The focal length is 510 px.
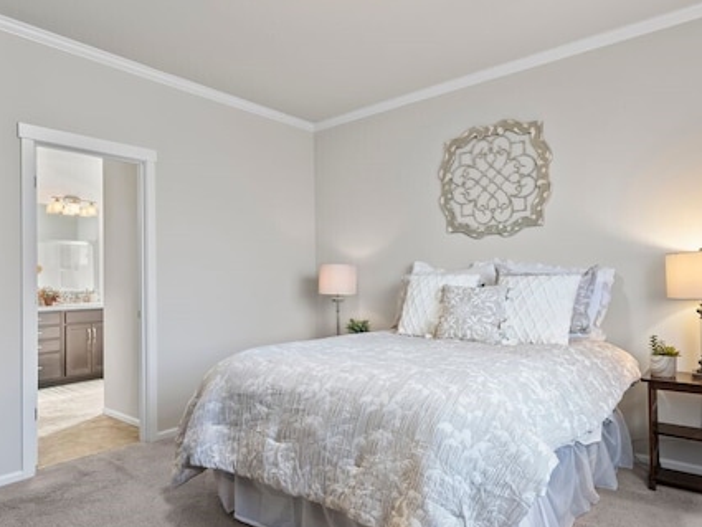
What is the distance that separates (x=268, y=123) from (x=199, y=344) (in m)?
2.05

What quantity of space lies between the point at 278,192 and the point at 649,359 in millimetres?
3128

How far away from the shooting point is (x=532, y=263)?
3.49 meters

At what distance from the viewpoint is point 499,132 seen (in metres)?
3.74

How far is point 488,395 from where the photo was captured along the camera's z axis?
170 cm

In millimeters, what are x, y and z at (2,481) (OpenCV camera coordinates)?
(-1942, 1215, 2729)

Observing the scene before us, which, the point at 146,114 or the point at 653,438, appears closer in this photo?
the point at 653,438

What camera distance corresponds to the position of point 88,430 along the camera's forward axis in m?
3.88

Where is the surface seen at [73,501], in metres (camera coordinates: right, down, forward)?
(-1.42, 1.22, 2.52)

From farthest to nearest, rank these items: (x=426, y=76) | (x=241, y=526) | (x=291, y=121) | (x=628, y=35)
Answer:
1. (x=291, y=121)
2. (x=426, y=76)
3. (x=628, y=35)
4. (x=241, y=526)

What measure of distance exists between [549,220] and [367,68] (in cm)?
167

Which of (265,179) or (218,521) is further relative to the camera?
(265,179)

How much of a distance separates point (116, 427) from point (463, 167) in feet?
11.2

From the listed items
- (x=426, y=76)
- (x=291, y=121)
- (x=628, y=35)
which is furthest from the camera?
(x=291, y=121)

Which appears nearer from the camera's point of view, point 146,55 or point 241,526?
point 241,526

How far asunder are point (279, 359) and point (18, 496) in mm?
1660

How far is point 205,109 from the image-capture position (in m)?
4.02

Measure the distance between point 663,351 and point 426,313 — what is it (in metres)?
1.34

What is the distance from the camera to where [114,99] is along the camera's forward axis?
3.42 metres

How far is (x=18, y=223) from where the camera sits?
2876 millimetres

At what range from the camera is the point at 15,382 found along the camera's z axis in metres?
2.84

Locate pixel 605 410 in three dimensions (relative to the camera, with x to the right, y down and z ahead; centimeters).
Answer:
(116, 67, 233)

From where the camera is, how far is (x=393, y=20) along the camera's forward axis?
303cm
